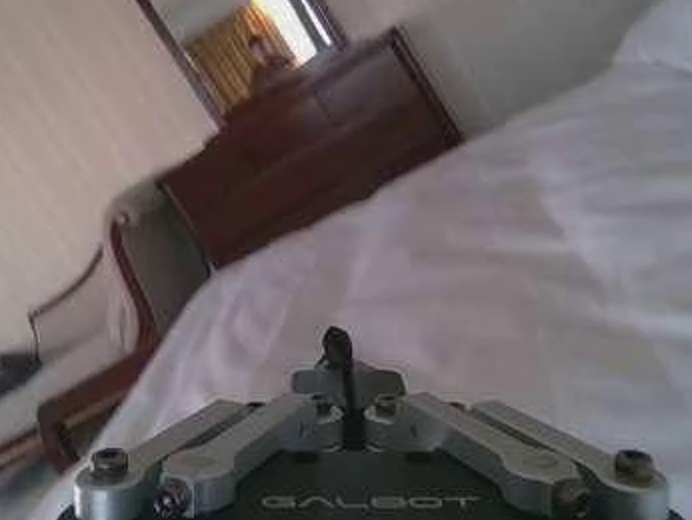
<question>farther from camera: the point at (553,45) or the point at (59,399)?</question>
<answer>the point at (553,45)</answer>
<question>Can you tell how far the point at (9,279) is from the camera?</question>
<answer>around 3.91 m</answer>
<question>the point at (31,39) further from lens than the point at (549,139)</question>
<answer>yes</answer>
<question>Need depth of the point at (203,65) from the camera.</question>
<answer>around 3.45 m</answer>
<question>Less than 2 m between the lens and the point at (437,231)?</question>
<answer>yes</answer>
